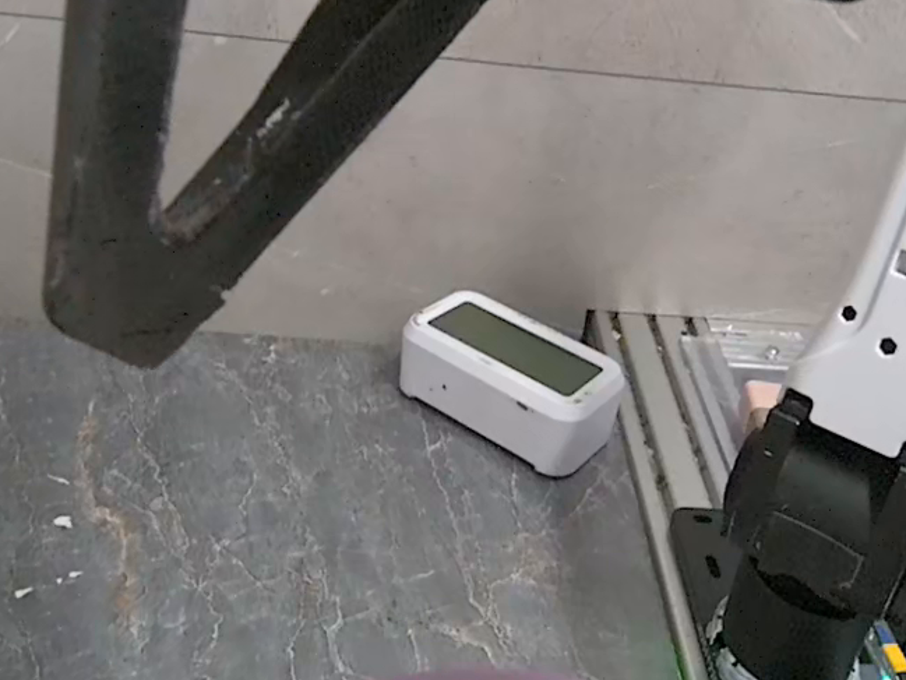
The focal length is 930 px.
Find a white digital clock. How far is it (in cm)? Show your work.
Position in the image: (507, 376)
Endpoints: (405, 325), (609, 433)
Span in pixels = sqrt((609 - 405)^2 + (433 - 325)^2) = 231 px
True span: about 14.4 cm
Depth = focal length * true span / span in pixels = 930 * 14.4 / 231 = 58.0 cm
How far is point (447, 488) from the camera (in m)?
0.551
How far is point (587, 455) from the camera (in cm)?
57.3
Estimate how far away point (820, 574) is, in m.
0.374
